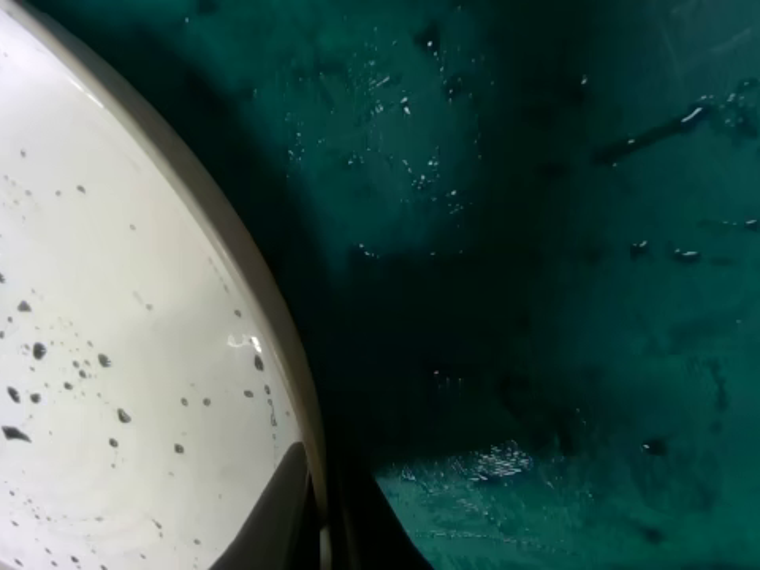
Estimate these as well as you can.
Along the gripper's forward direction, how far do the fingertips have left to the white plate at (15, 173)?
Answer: 2.4 cm.
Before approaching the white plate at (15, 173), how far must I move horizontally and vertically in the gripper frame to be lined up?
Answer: 5.8 cm left, 5.0 cm up.
